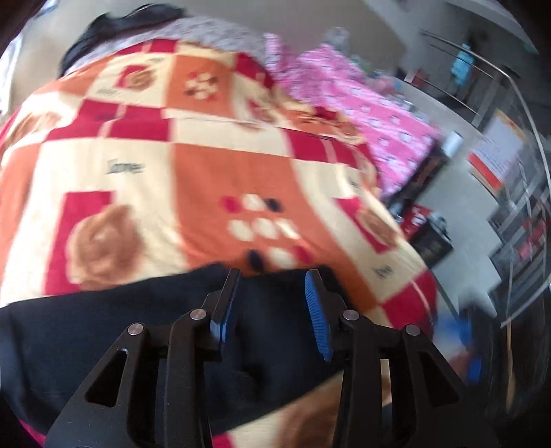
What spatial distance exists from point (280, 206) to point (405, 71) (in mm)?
2477

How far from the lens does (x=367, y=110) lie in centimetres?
92.6

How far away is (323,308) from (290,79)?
1.19m

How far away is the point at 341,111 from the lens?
105.2 centimetres

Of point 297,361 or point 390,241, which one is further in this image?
point 390,241

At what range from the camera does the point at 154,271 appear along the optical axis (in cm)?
20.1

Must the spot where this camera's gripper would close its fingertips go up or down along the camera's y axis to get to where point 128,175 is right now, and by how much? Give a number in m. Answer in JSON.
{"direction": "up", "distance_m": 0.108}

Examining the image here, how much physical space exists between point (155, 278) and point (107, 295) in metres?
0.05

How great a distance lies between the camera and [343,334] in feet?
0.23

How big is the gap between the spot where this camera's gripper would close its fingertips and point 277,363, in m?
0.10

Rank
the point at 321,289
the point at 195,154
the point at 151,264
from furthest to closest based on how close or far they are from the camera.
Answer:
the point at 195,154, the point at 151,264, the point at 321,289

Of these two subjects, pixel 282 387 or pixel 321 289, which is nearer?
pixel 321 289

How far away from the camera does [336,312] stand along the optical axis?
0.264ft

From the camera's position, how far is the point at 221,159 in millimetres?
353

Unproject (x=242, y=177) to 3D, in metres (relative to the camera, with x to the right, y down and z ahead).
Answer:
(-0.052, -0.084, 0.363)

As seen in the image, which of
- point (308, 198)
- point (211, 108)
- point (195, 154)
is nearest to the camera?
point (195, 154)

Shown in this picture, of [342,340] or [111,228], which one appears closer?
[342,340]

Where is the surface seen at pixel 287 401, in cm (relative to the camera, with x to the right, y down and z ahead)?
(1.4, 16.5, 14.7)

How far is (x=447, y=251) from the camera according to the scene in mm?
1287

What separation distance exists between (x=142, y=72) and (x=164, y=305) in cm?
76.6

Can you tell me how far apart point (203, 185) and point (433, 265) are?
1.91 meters

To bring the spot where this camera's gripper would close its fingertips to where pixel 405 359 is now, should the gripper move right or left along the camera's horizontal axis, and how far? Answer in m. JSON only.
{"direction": "right", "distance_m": 0.046}

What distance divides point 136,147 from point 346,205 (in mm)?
439

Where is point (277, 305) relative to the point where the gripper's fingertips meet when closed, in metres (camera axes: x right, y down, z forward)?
(0.005, 0.046, 0.071)

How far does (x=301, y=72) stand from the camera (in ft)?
3.18

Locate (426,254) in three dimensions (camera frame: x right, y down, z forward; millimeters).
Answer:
(1271, 245, 1407)

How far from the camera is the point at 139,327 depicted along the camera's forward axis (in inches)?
2.48
